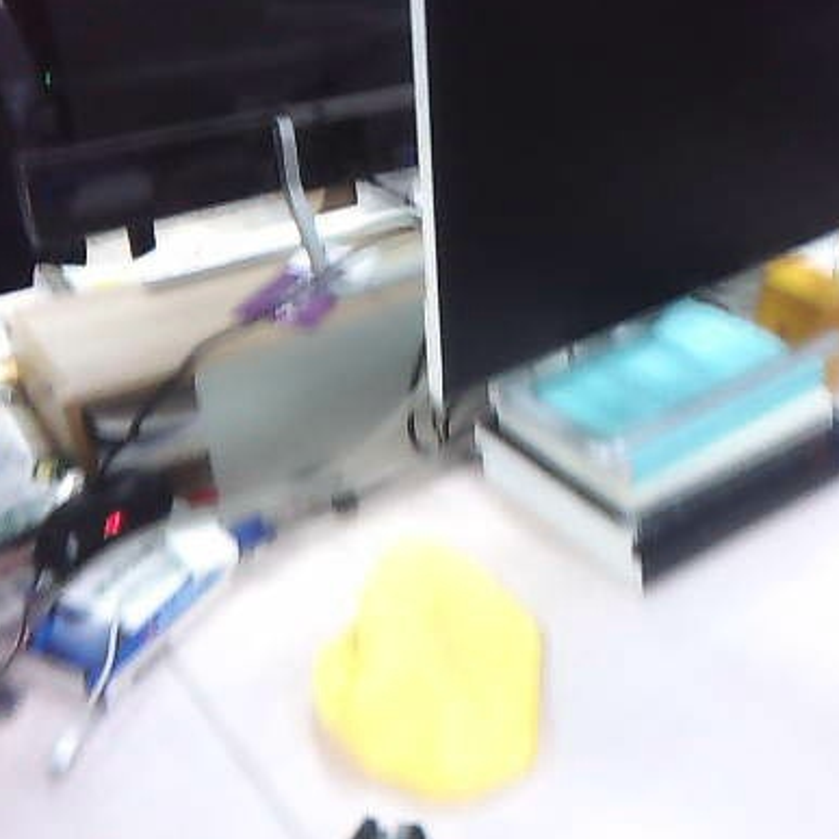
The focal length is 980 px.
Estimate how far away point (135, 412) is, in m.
0.819
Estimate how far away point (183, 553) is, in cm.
77.8
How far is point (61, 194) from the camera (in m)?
0.812
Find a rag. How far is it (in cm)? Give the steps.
Position in the image: (432, 677)
Opposite edges: (350, 624), (538, 744)
Span in the image = sqrt((538 - 350)^2 + (744 - 624)^2) = 223 px
Real span: about 15.7 cm
Depth = focal length * real span / span in the image = 980 * 15.7 / 223 = 69.0 cm
